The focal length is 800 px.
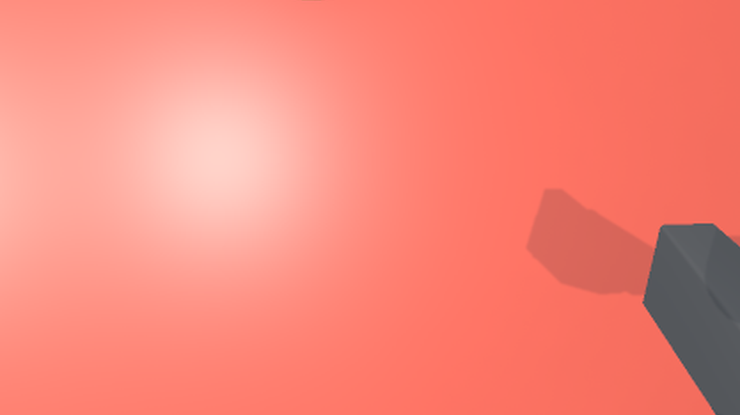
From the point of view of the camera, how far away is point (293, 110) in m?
0.378

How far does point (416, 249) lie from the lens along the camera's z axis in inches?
15.28

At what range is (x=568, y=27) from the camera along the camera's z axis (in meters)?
0.392

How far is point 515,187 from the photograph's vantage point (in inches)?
15.44

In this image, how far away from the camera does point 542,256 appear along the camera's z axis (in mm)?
395

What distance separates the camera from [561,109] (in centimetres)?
39.3

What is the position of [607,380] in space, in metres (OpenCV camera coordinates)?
(0.115, 0.084, 0.402)

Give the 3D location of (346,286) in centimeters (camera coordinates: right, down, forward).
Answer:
(-1.1, 3.8, 38.5)

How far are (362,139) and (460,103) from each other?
4.9 centimetres

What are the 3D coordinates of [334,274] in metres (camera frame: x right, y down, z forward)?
(-0.017, 0.032, 0.384)

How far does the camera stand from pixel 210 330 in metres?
0.378

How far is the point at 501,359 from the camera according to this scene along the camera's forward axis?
395 mm

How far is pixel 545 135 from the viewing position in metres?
0.393
